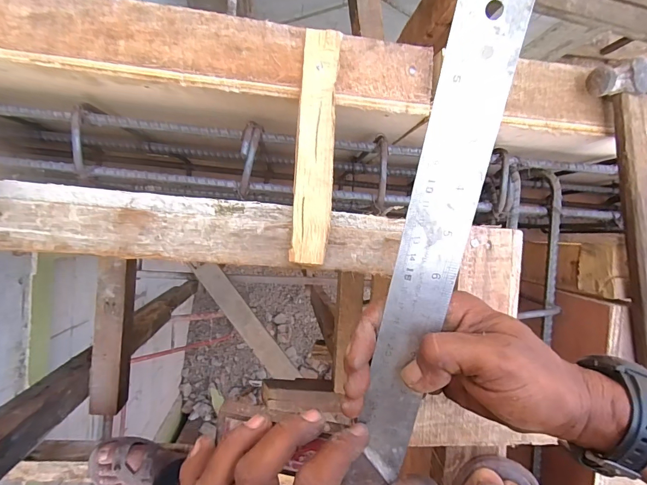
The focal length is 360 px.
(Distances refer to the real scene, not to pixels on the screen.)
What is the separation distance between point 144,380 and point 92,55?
2.21 metres

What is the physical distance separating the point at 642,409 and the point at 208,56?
39.2cm

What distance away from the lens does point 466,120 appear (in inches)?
7.24

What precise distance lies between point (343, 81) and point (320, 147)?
72mm

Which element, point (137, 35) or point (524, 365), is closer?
point (524, 365)

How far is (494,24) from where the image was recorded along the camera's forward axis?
0.17 m

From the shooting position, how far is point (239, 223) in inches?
13.08

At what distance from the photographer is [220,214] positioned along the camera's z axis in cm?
33.3

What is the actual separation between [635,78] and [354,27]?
49.4cm

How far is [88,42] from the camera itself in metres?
0.31

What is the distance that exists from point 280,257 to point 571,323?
354 millimetres

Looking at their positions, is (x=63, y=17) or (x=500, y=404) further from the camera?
(x=63, y=17)

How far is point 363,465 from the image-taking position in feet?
0.76

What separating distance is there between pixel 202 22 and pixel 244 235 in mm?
190

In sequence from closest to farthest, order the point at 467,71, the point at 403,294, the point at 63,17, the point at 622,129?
the point at 467,71 → the point at 403,294 → the point at 63,17 → the point at 622,129

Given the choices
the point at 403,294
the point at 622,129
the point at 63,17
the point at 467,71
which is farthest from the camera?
the point at 622,129

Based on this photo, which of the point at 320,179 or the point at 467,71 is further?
the point at 320,179

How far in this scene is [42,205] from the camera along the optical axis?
1.013ft

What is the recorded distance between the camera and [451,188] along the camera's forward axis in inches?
7.58

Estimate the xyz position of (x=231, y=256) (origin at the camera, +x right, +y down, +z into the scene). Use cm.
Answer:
(-8.3, 1.3, 33.0)

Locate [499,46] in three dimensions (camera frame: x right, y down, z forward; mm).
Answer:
(85, -95, 176)

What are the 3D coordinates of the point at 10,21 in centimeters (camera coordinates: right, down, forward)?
(-25.5, -18.0, 30.1)

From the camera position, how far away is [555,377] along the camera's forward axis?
0.618 ft
